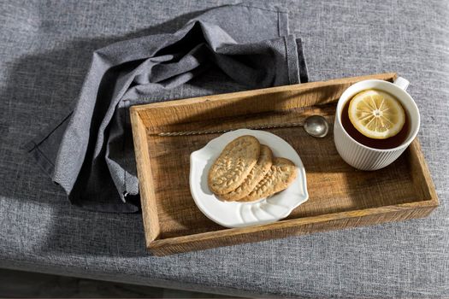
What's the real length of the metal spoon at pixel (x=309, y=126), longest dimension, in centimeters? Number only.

19.9

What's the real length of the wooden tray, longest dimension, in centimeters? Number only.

32.7

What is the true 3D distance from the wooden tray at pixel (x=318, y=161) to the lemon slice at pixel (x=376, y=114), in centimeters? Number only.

9.3

